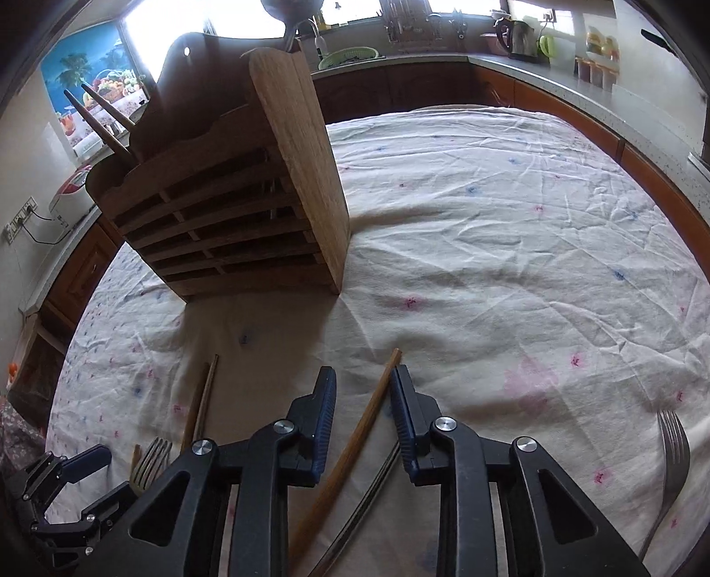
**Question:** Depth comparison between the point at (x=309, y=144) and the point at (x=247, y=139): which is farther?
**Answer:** point at (x=309, y=144)

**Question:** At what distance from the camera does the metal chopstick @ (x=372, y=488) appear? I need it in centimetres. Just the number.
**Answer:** 9.8

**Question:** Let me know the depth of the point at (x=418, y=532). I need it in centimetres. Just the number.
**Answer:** 8.2

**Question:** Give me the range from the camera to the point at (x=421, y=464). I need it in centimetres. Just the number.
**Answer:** 6.7

